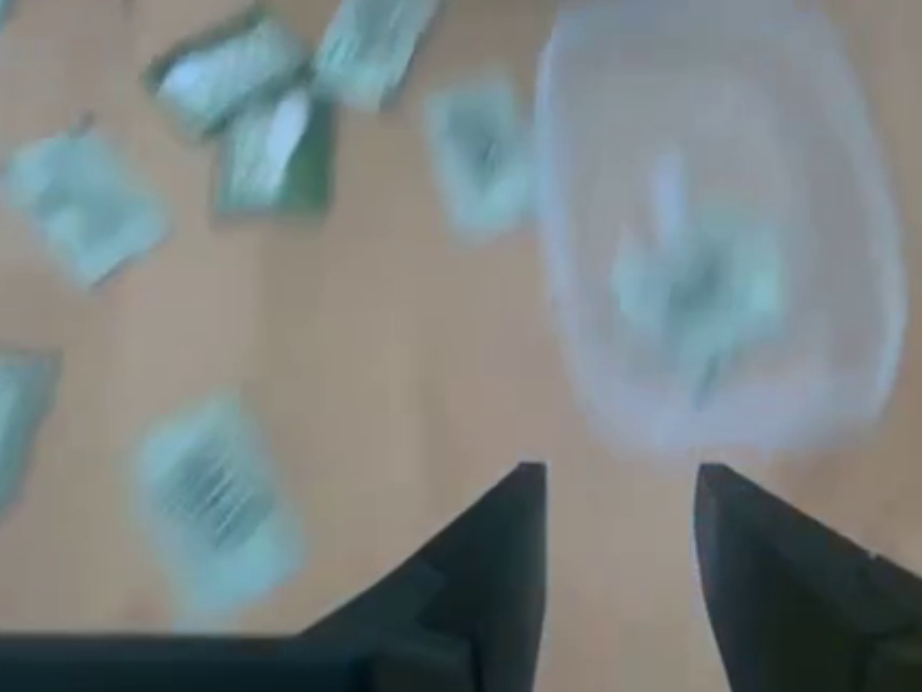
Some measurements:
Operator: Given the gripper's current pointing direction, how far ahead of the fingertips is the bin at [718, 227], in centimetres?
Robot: Roughly 14.9 centimetres ahead of the tips.
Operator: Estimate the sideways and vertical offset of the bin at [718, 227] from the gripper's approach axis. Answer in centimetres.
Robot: Shift 4.6 centimetres to the right and 2.3 centimetres up.
